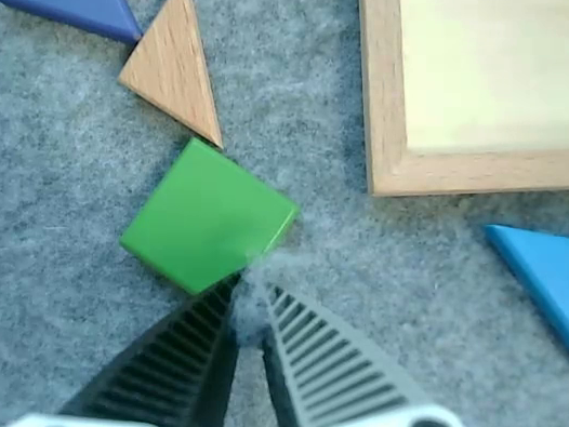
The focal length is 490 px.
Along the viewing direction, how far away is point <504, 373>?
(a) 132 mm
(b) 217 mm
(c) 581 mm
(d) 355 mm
(a) 132 mm
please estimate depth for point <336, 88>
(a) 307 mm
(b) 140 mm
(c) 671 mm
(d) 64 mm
(b) 140 mm
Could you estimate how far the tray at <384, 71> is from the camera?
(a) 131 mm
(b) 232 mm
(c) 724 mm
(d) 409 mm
(a) 131 mm
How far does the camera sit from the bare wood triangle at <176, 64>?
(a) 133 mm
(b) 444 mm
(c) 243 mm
(a) 133 mm
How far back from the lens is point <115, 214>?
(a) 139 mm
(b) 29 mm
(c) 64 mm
(a) 139 mm
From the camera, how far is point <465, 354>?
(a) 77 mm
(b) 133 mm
(b) 133 mm
